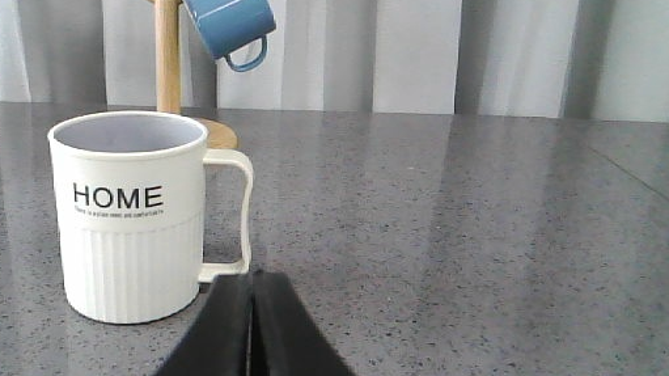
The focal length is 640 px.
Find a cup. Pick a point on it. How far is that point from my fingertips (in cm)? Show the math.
Where the fingertips would meet: at (261, 340), depth ≈ 11.7 cm
Cup: at (131, 216), depth ≈ 30.1 cm
Forward = object depth - fingertip depth = 30.1 - 11.7 = 18.4 cm
Right of the fingertips ≈ -6.0 cm
Down from the fingertips ≈ -0.8 cm
Straight-line distance = √(forward² + right² + down²) = √(18.4² + (-6.0)² + (-0.8)²) = 19.4 cm
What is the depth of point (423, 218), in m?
0.458
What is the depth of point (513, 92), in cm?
71.6
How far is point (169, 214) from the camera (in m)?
0.308
